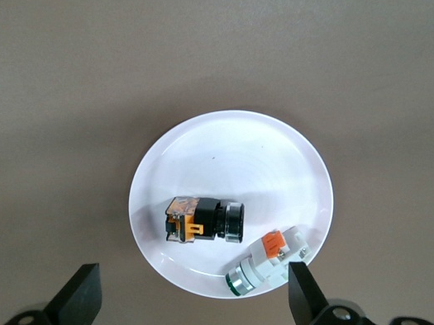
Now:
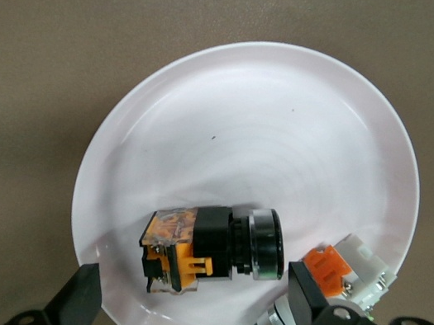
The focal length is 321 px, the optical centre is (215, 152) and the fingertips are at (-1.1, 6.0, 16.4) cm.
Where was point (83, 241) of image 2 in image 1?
[132, 210]
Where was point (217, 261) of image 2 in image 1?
[206, 227]
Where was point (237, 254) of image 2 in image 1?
[217, 225]
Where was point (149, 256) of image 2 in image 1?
[169, 220]
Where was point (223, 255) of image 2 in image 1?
[209, 224]
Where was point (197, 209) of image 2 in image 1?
[199, 198]
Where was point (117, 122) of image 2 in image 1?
[159, 145]
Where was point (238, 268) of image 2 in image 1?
[218, 233]
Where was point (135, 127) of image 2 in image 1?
[169, 148]
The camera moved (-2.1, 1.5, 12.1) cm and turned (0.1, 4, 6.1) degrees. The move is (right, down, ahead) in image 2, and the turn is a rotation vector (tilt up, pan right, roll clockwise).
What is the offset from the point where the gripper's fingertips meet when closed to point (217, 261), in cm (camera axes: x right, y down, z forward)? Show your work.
Same point in image 1: (206, 227)
Lens distortion: small
Without the rotation = (206, 227) rotated by (-0.1, -4, -6.1) degrees = (192, 230)
Disparity in y = 230 - 261 = -31 px
Pixels from centre = 230 - 152 = 78 px
Depth = (focal length · move down - pixels from centre · move ahead) / disparity = (321 · 1.5 - 78 · 12.1) / (-31) = (481.5 - 943.8) / (-31) = -462.3 / (-31) = 14.9 cm
Right of the camera = (x - centre x) · depth / focal length = (217 - 215) · 14.9 / 321 = 0.1 cm
Down from the camera = (y - centre y) · depth / focal length = (261 - 152) · 14.9 / 321 = 5.1 cm
From the fingertips = (right, down, depth) - fingertips = (0.1, 5.1, 14.9) - (-1.1, 6.0, 16.4) = (1.2, -0.9, -1.5) cm
Between the fingers? maybe
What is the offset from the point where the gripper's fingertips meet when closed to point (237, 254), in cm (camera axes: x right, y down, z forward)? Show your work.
Same point in image 1: (217, 225)
Lens distortion: small
Without the rotation = (217, 225) rotated by (-0.1, -4, -6.1) degrees = (202, 226)
Disparity in x = 202 - 237 = -35 px
Pixels from centre = 202 - 215 = -13 px
Depth = (focal length · move right - pixels from centre · move ahead) / disparity = (321 · (-2.1) - (-13) · 12.1) / (-35) = (-674.1 - (-157.3)) / (-35) = -516.8 / (-35) = 14.8 cm
Right of the camera = (x - centre x) · depth / focal length = (237 - 215) · 14.8 / 321 = 1.0 cm
Down from the camera = (y - centre y) · depth / focal length = (254 - 152) · 14.8 / 321 = 4.7 cm
From the fingertips = (right, down, depth) - fingertips = (1.0, 4.7, 14.8) - (-1.1, 6.0, 16.4) = (2.1, -1.3, -1.6) cm
Between the fingers? maybe
